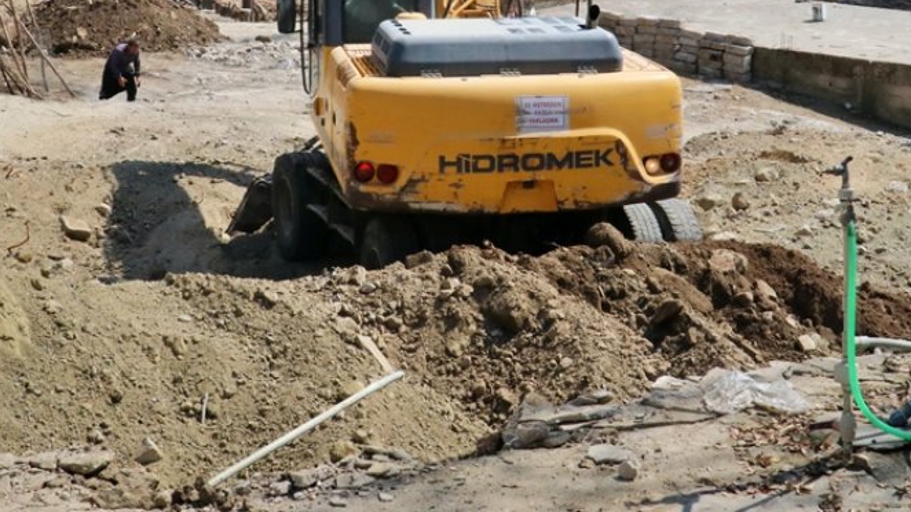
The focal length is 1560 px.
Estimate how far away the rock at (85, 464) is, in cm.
693.0
